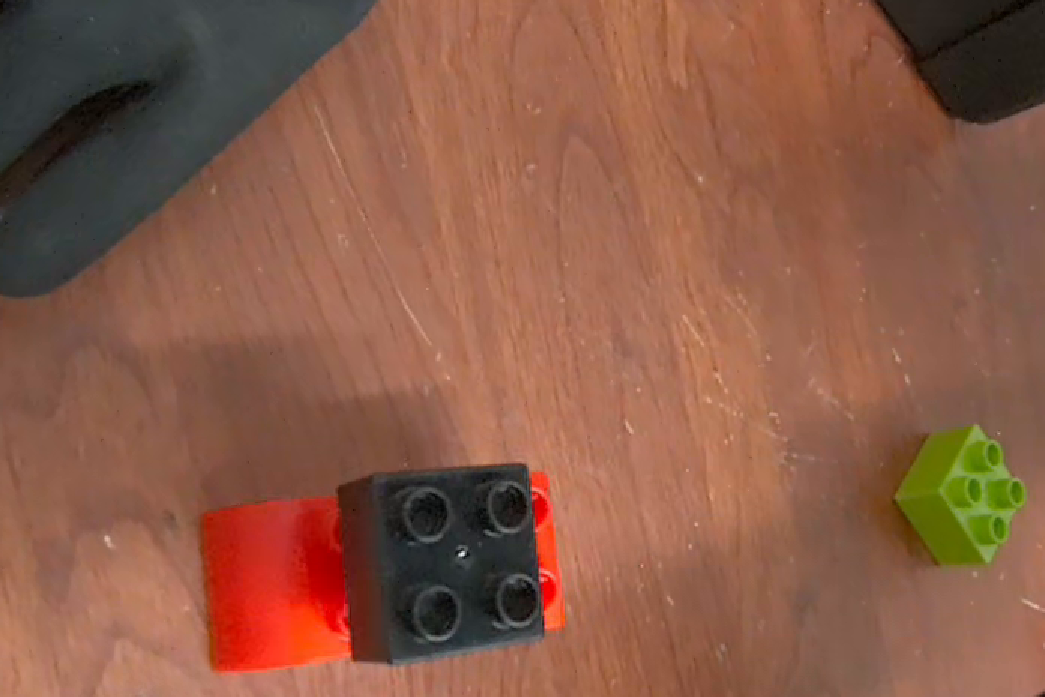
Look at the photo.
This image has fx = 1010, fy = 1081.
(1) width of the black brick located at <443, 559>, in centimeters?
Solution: About 3.6 cm
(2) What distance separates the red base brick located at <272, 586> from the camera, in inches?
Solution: About 8.0 in
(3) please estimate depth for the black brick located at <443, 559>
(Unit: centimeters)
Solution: About 18.4 cm
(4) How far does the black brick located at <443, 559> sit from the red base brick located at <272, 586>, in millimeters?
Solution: About 44 mm
